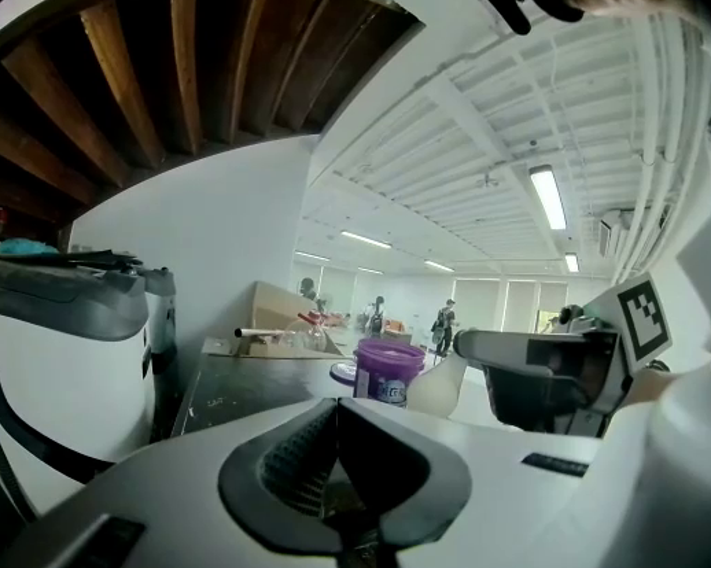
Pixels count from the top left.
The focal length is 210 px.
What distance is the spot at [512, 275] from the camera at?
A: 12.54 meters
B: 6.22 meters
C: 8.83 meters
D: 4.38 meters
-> D
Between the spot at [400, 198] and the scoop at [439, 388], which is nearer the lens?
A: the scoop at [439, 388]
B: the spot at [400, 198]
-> A
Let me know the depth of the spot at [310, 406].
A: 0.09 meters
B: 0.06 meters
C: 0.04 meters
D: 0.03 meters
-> A
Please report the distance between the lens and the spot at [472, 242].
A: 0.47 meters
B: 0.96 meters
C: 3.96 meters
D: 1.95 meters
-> C
